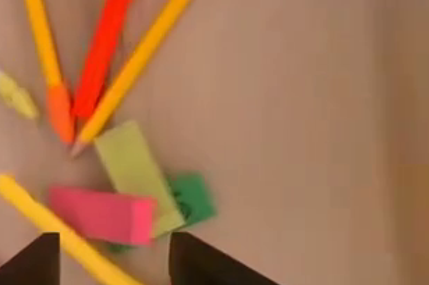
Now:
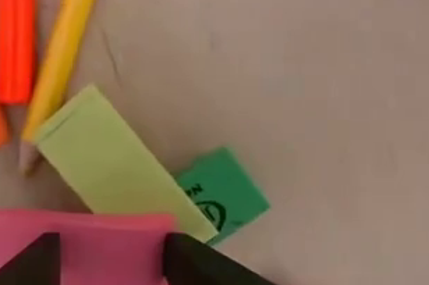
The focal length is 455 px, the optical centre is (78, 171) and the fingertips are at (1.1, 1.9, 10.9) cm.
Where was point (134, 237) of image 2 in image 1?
[135, 210]
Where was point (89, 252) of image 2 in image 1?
[106, 209]
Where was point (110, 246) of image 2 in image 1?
[119, 212]
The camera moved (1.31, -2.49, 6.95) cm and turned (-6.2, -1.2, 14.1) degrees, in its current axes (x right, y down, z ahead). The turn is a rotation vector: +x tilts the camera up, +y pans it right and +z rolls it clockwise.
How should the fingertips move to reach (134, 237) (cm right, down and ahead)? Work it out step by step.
In image 1: (135, 210)
Lens distortion: small
Without the rotation = (135, 210) rotated by (6.2, 1.2, -14.1) degrees = (146, 145)
Shift in y = 145 - 237 = -92 px
Pixels from centre = 145 - 171 = -26 px
Depth = (focal length * move down - pixels from centre * move ahead) / shift = (455 * (-2.49) - (-26) * 6.95) / (-92) = (-1132.95 - (-180.7)) / (-92) = -952.25 / (-92) = 10.4 cm
Right of the camera = (x - centre x) * depth / focal length = (134 - 78) * 10.4 / 455 = 1.3 cm
Down from the camera = (y - centre y) * depth / focal length = (237 - 171) * 10.4 / 455 = 1.5 cm
From the fingertips = (right, down, depth) - fingertips = (1.3, 1.5, 10.4) - (1.1, 1.9, 10.9) = (0.2, -0.4, -0.5) cm
Would the fingertips close on that exact spot? yes
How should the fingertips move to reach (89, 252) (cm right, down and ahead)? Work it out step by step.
In image 1: (106, 209)
Lens distortion: small
Without the rotation = (106, 209) rotated by (6.2, 1.2, -14.1) degrees = (118, 151)
Shift in y = 151 - 252 = -101 px
Pixels from centre = 151 - 171 = -20 px
Depth = (focal length * move down - pixels from centre * move ahead) / shift = (455 * (-2.49) - (-20) * 6.95) / (-101) = (-1132.95 - (-139)) / (-101) = -993.95 / (-101) = 9.8 cm
Right of the camera = (x - centre x) * depth / focal length = (89 - 78) * 9.8 / 455 = 0.2 cm
Down from the camera = (y - centre y) * depth / focal length = (252 - 171) * 9.8 / 455 = 1.7 cm
From the fingertips = (right, down, depth) - fingertips = (0.2, 1.7, 9.8) - (1.1, 1.9, 10.9) = (-0.9, -0.2, -1.1) cm
Would the fingertips close on that exact spot? yes
